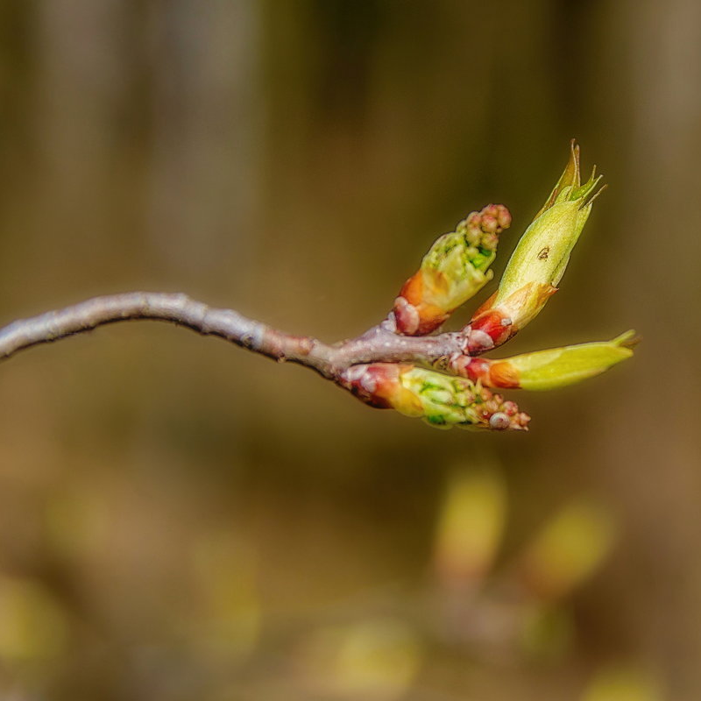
camera to the bud near x=537, y=259 distance pls
A rough figure will do. 95 millimeters
How far is the surface at x=548, y=376 away from the bud near x=537, y=259? A rough figure will do. 14 millimeters
How far back from the lens is the surface at x=548, y=376? A rough figure will do. 91 millimeters
